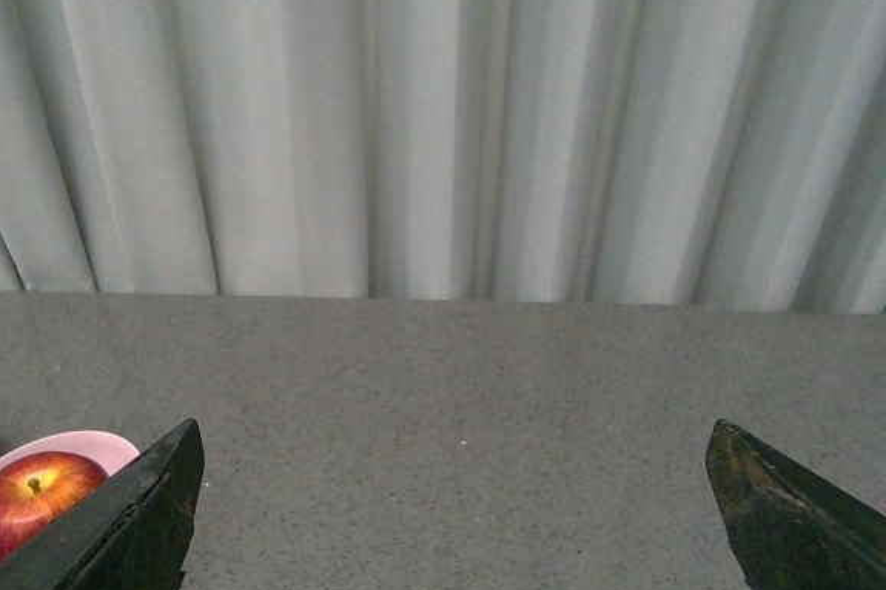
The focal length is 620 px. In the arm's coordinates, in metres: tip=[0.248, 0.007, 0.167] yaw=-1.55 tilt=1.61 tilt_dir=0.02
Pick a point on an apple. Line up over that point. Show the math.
Apple: at (39, 486)
Where the gripper would land: below the picture
Offset right in the picture ≈ -0.227 m
Offset up in the picture ≈ 0.195 m
Picture right, in the arm's axes = (cos(yaw), sin(yaw)) = (cos(-1.55), sin(-1.55)) = (0.021, -1.000)
Picture up, in the arm's axes = (-sin(yaw), cos(yaw)) = (1.000, 0.021)
Move = offset right × picture right + offset up × picture up = -0.227 × (0.021, -1.000) + 0.195 × (1.000, 0.021) = (0.190, 0.231) m
New position = tip + move = (0.248, 0.007) + (0.190, 0.231) = (0.438, 0.238) m
Distance to move = √(0.190² + 0.231²) = 0.299 m
Lined up before moving (within 0.02 m)? 0.299 ≥ 0.02, so no
